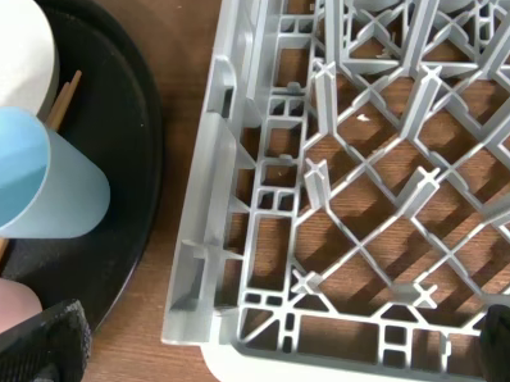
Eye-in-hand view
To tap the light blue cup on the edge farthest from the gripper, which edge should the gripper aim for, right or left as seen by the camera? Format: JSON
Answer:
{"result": "left"}
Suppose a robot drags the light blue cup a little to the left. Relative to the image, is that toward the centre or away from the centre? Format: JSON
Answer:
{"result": "away from the centre"}
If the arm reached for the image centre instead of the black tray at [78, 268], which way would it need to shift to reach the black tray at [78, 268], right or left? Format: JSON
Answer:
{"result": "left"}
